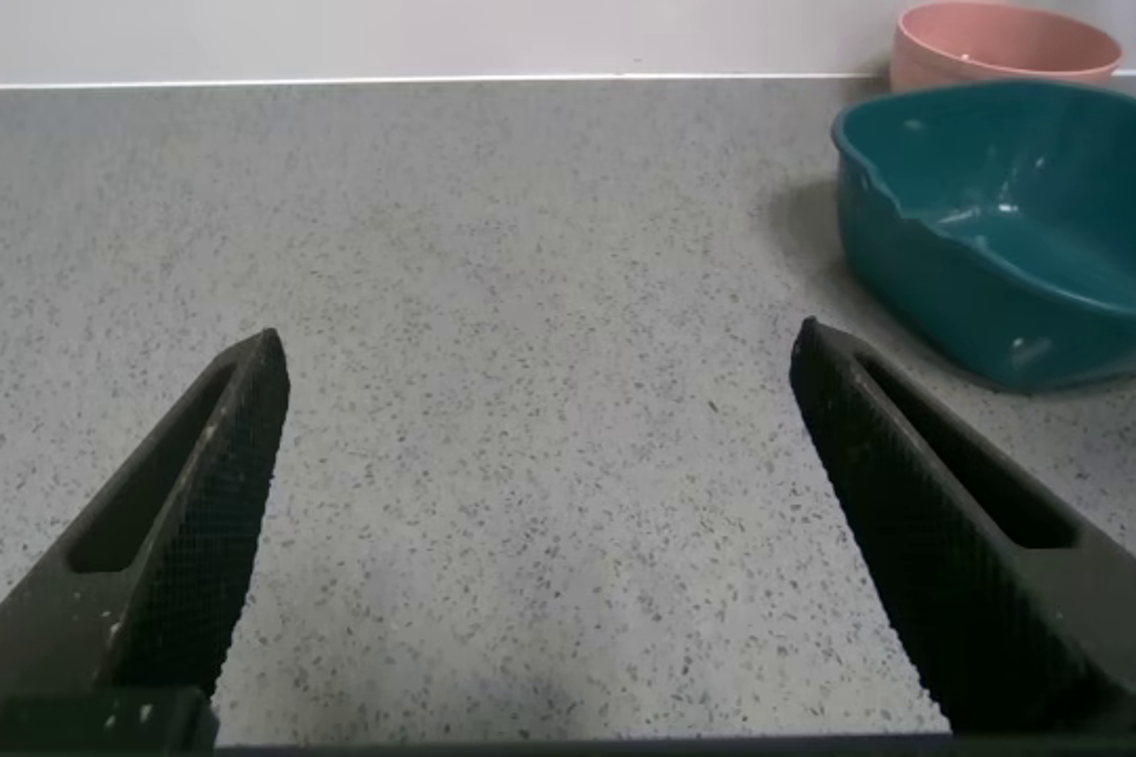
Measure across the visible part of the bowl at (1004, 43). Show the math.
Actual size: about 15.5 cm
Opposite edges: (893, 47), (1114, 38)
Size in pixels = sqrt((1114 - 893)^2 + (47 - 38)^2) = 221 px
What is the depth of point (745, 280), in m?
0.399
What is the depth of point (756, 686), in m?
0.236
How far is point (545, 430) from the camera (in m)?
0.319
